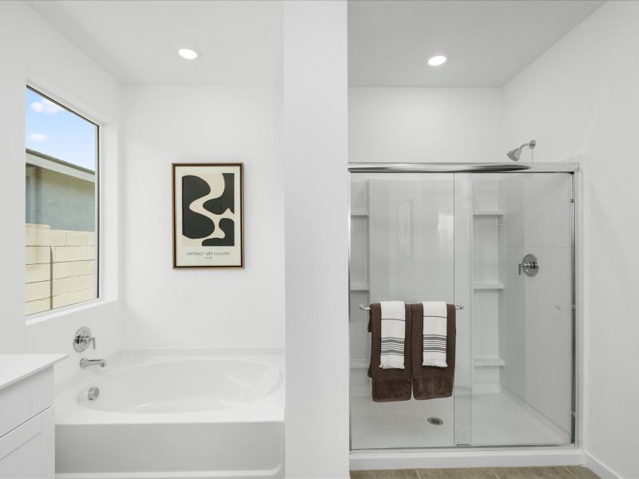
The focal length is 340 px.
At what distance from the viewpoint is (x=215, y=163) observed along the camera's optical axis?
2.62 meters

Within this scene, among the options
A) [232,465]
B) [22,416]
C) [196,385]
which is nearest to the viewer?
[22,416]

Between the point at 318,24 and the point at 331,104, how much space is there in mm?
374

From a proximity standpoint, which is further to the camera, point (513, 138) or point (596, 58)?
point (513, 138)

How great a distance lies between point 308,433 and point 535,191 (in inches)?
72.6

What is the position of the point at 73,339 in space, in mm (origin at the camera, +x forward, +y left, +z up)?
(2104, 1520, -618)

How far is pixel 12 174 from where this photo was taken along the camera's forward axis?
171 centimetres

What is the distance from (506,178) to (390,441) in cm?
166

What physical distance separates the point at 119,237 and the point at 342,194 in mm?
1890

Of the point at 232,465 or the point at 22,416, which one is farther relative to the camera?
the point at 232,465

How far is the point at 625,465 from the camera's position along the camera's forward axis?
1.70 m

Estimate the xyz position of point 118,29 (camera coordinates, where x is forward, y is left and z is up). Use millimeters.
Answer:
(1964, 1157, 1208)

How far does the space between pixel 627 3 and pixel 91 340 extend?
3533mm

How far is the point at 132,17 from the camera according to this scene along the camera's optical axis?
1856 millimetres

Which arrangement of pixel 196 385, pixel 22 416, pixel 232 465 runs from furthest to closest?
1. pixel 196 385
2. pixel 232 465
3. pixel 22 416

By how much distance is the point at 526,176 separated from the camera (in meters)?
2.01

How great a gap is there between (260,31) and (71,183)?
156cm

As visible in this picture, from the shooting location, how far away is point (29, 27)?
1798 millimetres

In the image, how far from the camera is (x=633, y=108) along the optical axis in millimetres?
1670

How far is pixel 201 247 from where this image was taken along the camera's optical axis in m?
2.62

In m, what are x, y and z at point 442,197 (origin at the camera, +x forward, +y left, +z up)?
(1.94, -0.70, 0.24)

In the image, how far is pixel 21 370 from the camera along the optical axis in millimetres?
1215
